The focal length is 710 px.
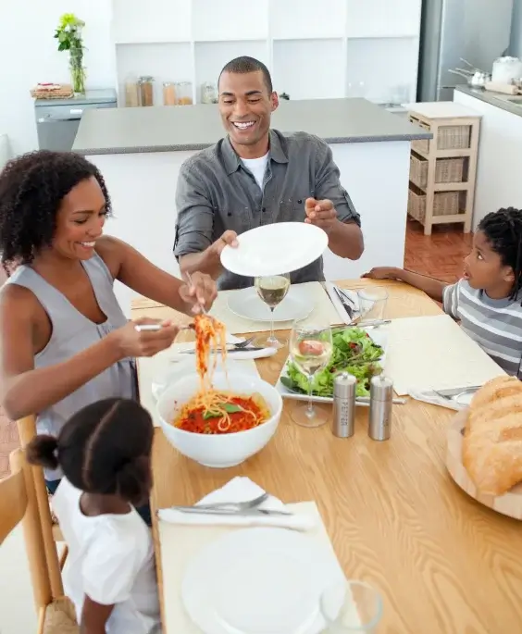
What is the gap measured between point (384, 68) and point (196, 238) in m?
4.40

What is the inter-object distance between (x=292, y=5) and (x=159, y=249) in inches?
131

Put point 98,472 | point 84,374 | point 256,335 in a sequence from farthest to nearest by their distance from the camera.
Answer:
1. point 256,335
2. point 84,374
3. point 98,472

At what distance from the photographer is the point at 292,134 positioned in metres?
2.45

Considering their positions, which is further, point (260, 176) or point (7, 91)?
point (7, 91)

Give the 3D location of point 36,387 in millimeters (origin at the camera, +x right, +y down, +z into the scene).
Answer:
(-430, 135, 1365)

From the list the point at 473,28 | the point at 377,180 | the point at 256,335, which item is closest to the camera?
the point at 256,335

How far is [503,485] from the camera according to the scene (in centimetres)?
112

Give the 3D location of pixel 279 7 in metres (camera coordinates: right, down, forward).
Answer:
(0.14, -2.46, 5.68)

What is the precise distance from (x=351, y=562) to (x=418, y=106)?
4.35 m

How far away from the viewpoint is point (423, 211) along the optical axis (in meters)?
4.96

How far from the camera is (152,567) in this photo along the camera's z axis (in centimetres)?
127

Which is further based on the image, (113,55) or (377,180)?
(113,55)

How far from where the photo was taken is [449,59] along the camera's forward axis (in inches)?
216

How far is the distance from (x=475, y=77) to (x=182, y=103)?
2258 mm

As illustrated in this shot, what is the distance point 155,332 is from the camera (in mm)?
1324

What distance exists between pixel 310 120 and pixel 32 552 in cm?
274

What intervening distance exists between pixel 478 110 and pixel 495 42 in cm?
106

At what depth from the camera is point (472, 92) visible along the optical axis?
4.88m

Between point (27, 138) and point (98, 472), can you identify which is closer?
point (98, 472)

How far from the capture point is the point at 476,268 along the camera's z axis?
74.0 inches

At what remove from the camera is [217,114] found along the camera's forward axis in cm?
393

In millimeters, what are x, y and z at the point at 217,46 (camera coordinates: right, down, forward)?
(-347, -2181, 5758)
